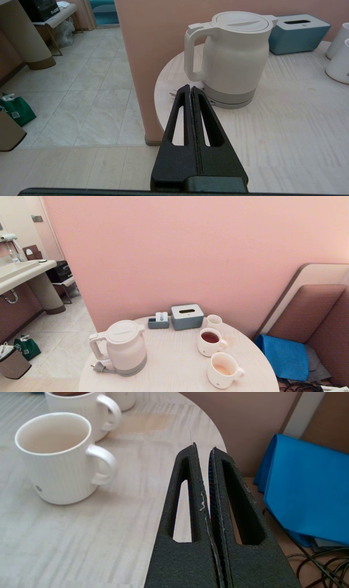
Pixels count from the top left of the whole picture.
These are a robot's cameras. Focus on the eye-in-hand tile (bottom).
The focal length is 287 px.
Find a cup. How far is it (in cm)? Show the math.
Location: (59, 459)
Edges: (29, 478), (92, 435)
Size in the image = √((92 - 29)² + (478 - 435)²) = 76 px
True size ≈ 9.1 cm
Depth = focal length · true size / size in the image = 287 · 9.1 / 76 = 34.4 cm
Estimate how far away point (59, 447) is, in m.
0.389
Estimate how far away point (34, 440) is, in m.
0.362
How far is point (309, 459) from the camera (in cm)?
67.8
